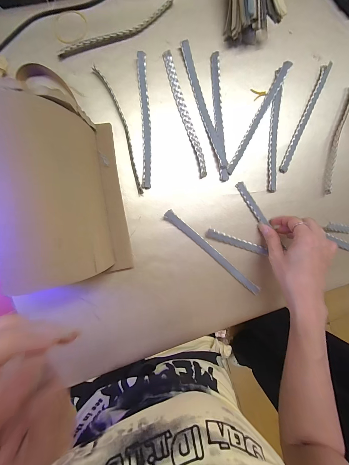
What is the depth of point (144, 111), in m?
0.318
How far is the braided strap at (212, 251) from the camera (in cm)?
34.0
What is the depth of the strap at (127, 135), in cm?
31.9
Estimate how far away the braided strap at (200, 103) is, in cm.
33.1
